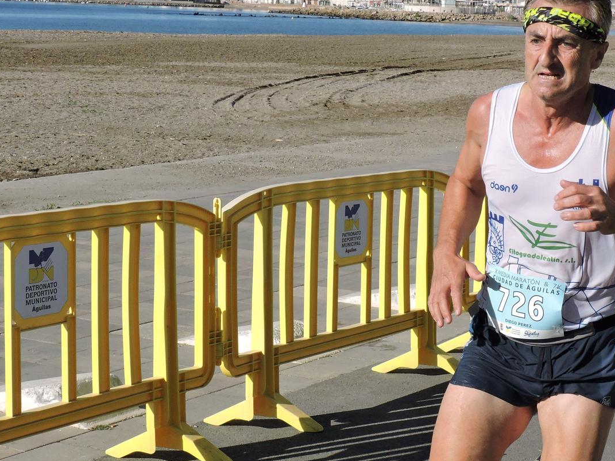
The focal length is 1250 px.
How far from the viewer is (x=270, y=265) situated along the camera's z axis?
5901mm

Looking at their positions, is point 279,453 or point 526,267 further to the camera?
point 279,453

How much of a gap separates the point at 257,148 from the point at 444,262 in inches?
638

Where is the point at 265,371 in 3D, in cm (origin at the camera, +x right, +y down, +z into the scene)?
(-20, 66, 591)

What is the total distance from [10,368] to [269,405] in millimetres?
1534

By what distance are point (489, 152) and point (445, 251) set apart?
316mm

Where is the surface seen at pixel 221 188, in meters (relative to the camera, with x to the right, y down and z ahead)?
(-0.93, -0.46, 13.71)

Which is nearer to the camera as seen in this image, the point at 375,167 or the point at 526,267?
the point at 526,267

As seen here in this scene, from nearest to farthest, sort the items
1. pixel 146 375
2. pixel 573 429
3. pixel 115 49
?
1. pixel 573 429
2. pixel 146 375
3. pixel 115 49

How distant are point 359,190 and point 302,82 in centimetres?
2922

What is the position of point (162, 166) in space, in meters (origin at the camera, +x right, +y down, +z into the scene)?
(-1.79, -0.79, 15.64)

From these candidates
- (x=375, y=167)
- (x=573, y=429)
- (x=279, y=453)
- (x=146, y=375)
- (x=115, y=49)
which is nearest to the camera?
(x=573, y=429)

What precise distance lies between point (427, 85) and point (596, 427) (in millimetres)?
32672

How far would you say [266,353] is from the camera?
5.93m

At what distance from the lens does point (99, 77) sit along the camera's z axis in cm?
3510

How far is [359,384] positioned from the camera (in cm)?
660

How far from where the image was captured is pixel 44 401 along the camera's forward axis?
5.90 m

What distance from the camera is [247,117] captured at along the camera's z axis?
25.0 metres

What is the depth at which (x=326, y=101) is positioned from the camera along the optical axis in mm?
29241

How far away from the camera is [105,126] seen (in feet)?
73.3

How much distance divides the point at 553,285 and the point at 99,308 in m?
2.27

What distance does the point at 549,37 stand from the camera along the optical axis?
3367 millimetres

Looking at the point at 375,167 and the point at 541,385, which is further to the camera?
the point at 375,167
